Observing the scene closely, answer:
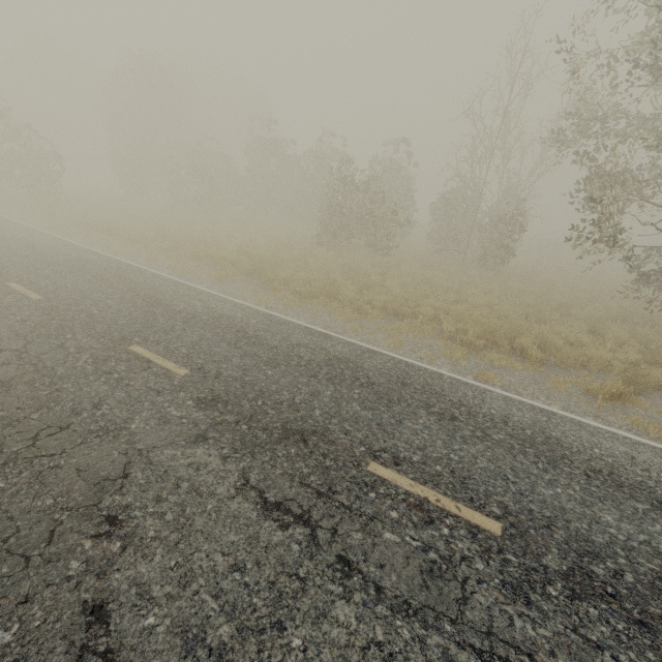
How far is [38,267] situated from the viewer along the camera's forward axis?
383 inches

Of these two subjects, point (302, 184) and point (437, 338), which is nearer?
point (437, 338)

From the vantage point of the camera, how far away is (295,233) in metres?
21.9

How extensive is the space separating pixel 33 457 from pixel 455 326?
9.31 metres

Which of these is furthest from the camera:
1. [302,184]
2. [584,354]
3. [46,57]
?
[46,57]

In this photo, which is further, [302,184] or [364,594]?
[302,184]

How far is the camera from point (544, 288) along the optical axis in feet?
53.3

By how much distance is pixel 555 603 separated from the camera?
313cm

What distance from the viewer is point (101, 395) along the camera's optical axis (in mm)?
4984

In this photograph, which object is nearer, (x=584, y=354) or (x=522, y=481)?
(x=522, y=481)

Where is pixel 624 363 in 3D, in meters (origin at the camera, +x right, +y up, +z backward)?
(8.33, -0.93, -9.40)

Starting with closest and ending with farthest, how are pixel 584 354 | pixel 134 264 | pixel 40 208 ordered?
pixel 584 354, pixel 134 264, pixel 40 208

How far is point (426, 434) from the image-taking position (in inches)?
202

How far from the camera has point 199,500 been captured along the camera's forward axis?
3.65 meters

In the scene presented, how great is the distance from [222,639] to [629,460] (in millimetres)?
6227

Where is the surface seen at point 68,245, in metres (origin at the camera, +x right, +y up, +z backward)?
(-9.99, 3.25, -12.61)

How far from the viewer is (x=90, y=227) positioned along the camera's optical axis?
16.5 meters

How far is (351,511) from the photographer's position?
12.3ft

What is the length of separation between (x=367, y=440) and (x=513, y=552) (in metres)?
2.07

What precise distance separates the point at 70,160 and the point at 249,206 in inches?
1161

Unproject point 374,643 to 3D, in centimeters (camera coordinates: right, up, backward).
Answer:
(36, -255, -270)

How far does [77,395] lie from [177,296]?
473cm
